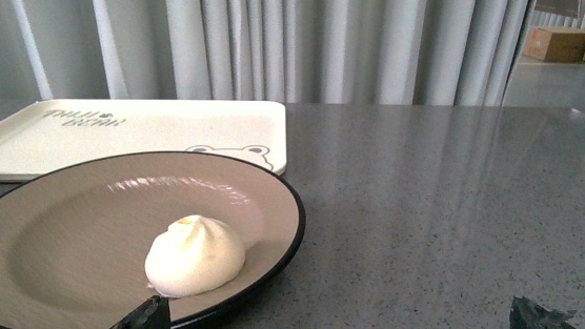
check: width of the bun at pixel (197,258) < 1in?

no

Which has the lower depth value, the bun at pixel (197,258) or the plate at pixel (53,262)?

bun

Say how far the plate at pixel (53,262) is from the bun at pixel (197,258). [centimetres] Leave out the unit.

12.3

